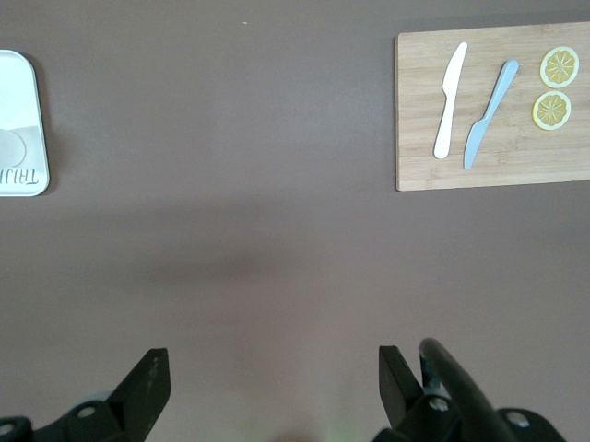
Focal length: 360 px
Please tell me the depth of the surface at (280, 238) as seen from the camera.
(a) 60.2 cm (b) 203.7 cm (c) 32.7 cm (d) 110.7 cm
(a)
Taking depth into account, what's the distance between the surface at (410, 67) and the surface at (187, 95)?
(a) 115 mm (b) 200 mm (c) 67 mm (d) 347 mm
(d)
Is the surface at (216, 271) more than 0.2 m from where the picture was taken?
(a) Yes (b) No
(a)
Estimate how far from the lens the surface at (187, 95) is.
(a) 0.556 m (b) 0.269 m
(a)
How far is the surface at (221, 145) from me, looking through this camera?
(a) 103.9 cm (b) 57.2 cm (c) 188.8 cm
(b)
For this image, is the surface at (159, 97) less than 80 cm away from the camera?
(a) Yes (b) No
(a)
